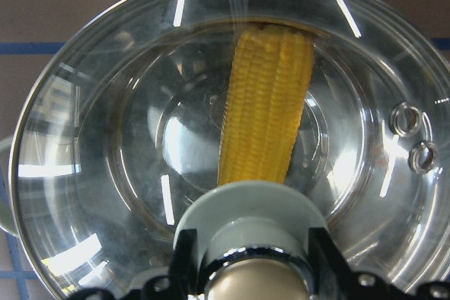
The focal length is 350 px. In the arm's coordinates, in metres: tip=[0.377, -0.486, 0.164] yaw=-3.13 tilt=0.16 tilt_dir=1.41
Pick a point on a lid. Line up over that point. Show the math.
Lid: at (115, 154)
Spot straight below the gripper: (246, 180)
Gap right in the image ≈ -0.090 m
Gap up in the image ≈ 0.012 m
Image right, in the arm's axes = (cos(yaw), sin(yaw)) = (cos(-3.13), sin(-3.13)) = (-1.000, -0.012)
Image up, in the arm's axes = (-sin(yaw), cos(yaw)) = (0.012, -1.000)
Move = gap right × image right + gap up × image up = -0.090 × (-1.000, -0.012) + 0.012 × (0.012, -1.000) = (0.090, -0.011) m
Target = tip + move = (0.377, -0.486) + (0.090, -0.011) = (0.467, -0.497) m
Length of the move = √(0.090² + (-0.011)²) = 0.091 m
Already lined up (within 0.02 m)? 0.091 ≥ 0.02, so no
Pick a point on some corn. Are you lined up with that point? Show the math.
Corn: at (274, 56)
Spot straight below the gripper: (246, 180)
Gap right in the image ≈ 0.017 m
Gap up in the image ≈ 0.080 m
Image right, in the arm's axes = (cos(yaw), sin(yaw)) = (cos(-3.13), sin(-3.13)) = (-1.000, -0.012)
Image up, in the arm's axes = (-sin(yaw), cos(yaw)) = (0.012, -1.000)
Move = gap right × image right + gap up × image up = 0.017 × (-1.000, -0.012) + 0.080 × (0.012, -1.000) = (-0.016, -0.080) m
Target = tip + move = (0.377, -0.486) + (-0.016, -0.080) = (0.361, -0.566) m
Length of the move = √((-0.016)² + (-0.080)²) = 0.082 m
Lined up (within 0.02 m)? 0.082 ≥ 0.02, so no
